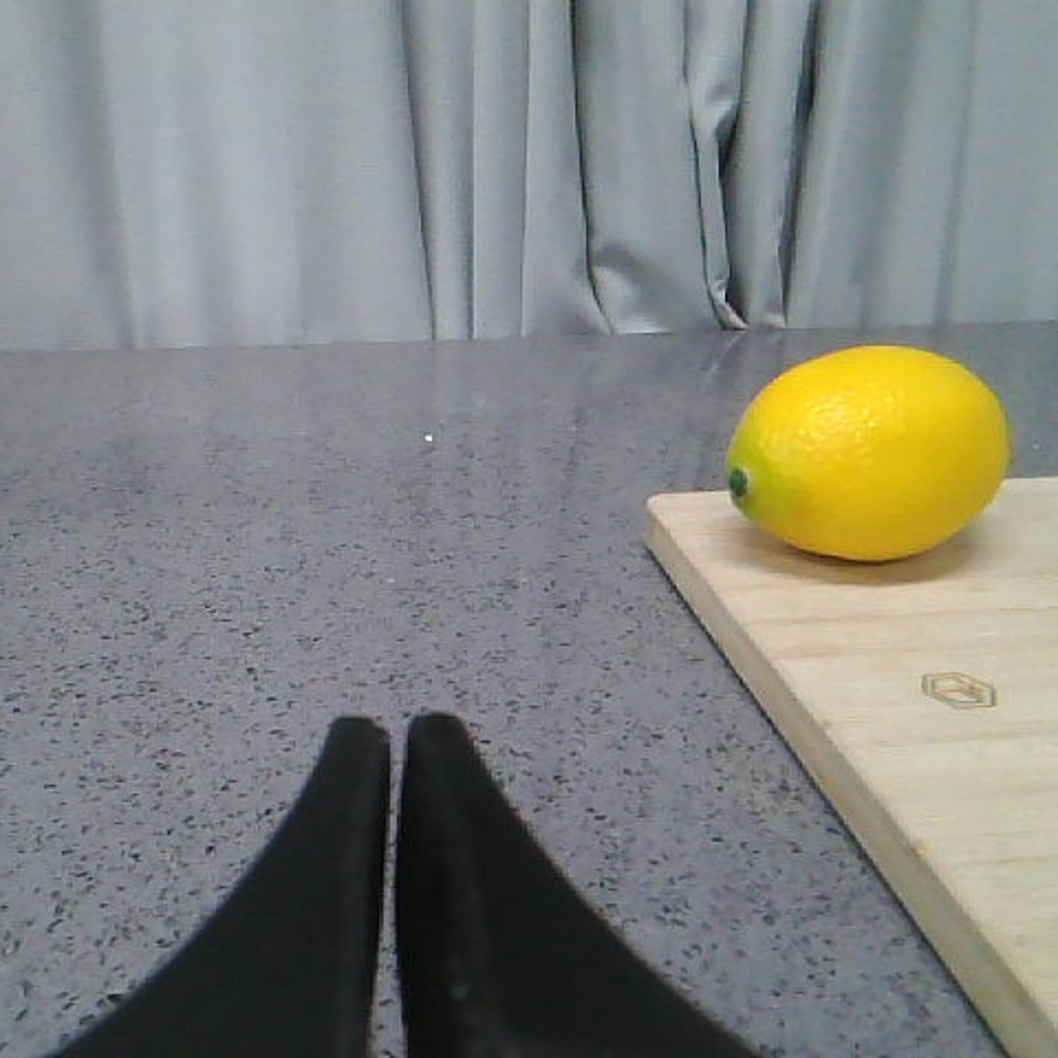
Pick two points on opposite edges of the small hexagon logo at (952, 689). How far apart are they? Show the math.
True span: about 1.8 cm
Opposite edges: (922, 689), (995, 689)
Span in pixels = 995 - 922 = 73 px
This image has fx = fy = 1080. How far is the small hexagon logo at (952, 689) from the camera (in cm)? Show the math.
Distance = focal length * true span / span in pixels = 1080 * 1.8 / 73 = 26.6 cm
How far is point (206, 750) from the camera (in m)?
0.285
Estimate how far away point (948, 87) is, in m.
0.697
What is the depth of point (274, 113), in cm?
66.0
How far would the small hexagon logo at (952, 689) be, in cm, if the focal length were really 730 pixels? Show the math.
Distance = focal length * true span / span in pixels = 730 * 1.8 / 73 = 18.0 cm
